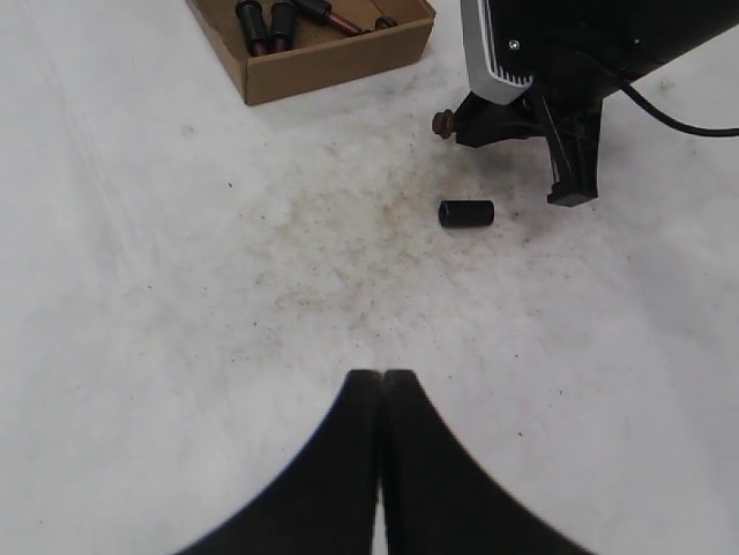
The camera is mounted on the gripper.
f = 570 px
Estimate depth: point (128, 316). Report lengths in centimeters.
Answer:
31.6 cm.
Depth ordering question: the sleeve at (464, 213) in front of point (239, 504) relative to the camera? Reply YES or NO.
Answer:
NO.
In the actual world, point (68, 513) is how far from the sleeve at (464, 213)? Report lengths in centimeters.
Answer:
27.2 cm.
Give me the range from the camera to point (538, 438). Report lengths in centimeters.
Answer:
32.1 cm.
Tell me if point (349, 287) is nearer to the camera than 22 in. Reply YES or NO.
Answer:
YES.
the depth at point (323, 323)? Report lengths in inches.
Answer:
13.2 in.
